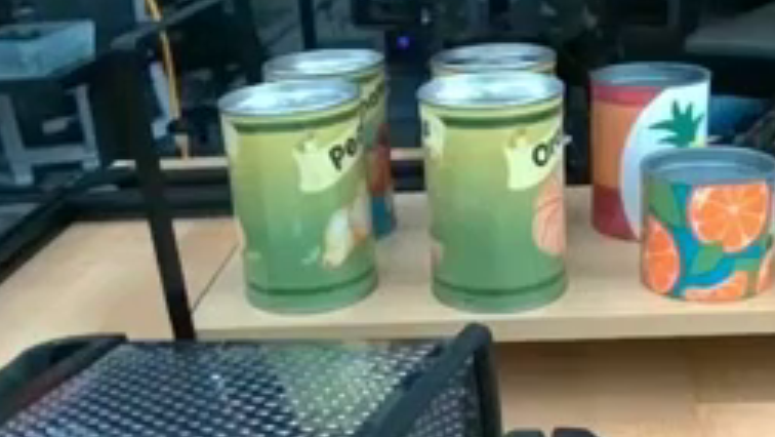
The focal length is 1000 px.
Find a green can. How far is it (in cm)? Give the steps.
Position in the image: (293, 124)
Opposite edges: (289, 85), (309, 311)
Apparent span = √((309 − 289)² + (311 − 85)²) = 227 px
Real span ≈ 10.6 cm
Depth = focal length × real span / apparent span = 1000 × 10.6 / 227 = 46.7 cm
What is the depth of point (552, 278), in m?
0.47
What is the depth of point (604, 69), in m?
0.54
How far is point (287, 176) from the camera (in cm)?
44.7
